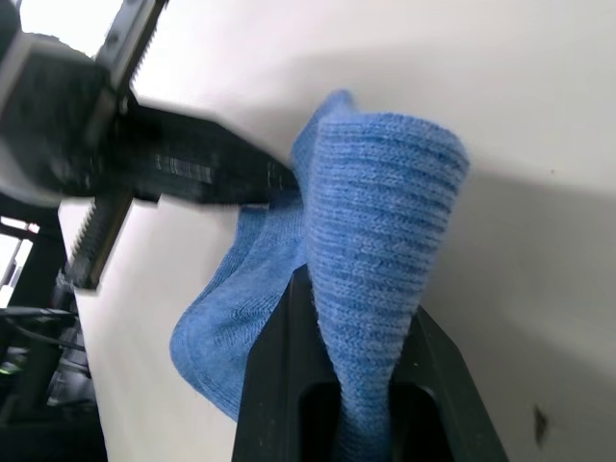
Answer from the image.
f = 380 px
The camera's distance to the blue sock at [375, 221] comes out to 56 millimeters.
The scene depth at the spot at pixel [266, 247] is 137 millimeters.
Relative to the camera, the spot at pixel [215, 338] sits at a depth of 109 millimeters.
In camera coordinates, the spot at pixel [243, 237] has a depth of 151 millimeters.
Of the spot at pixel [16, 64] and the spot at pixel [131, 166], the more distant from the viewpoint is the spot at pixel [131, 166].
